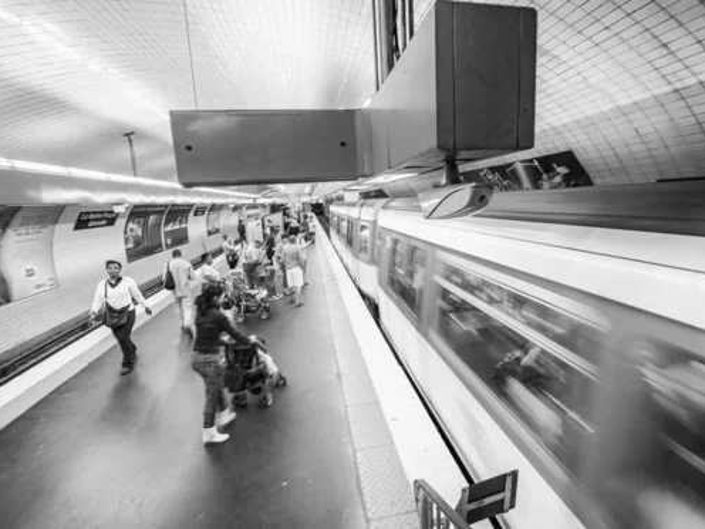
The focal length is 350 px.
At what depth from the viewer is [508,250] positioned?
6.26 feet

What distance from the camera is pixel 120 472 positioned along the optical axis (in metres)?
3.13

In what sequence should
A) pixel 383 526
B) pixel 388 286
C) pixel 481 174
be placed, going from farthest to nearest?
pixel 481 174 → pixel 388 286 → pixel 383 526

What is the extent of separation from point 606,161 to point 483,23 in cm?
584

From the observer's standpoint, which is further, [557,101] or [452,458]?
[557,101]

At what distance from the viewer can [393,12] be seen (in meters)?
1.96

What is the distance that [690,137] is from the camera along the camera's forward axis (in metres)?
4.09

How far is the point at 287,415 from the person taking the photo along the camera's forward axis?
145 inches

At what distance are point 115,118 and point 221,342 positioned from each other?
940 centimetres

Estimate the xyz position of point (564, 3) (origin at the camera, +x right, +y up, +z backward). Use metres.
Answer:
(2.20, 2.69, -3.42)

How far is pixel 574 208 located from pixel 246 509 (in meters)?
2.96

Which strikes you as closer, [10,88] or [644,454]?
[644,454]

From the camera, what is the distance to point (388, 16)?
1.95 meters

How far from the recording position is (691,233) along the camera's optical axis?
3.25 ft

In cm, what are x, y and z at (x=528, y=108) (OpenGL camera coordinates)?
(60, 53, -114)

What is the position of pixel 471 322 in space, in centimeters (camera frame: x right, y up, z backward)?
(89, -42, -250)

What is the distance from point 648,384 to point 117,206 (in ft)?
28.7

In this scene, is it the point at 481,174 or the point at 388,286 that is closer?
the point at 388,286

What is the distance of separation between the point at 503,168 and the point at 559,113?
1.71 m

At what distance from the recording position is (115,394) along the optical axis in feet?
14.5

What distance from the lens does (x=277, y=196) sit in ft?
104

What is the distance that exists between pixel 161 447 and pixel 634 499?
3.67 metres

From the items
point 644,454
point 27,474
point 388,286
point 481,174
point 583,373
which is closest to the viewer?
point 644,454
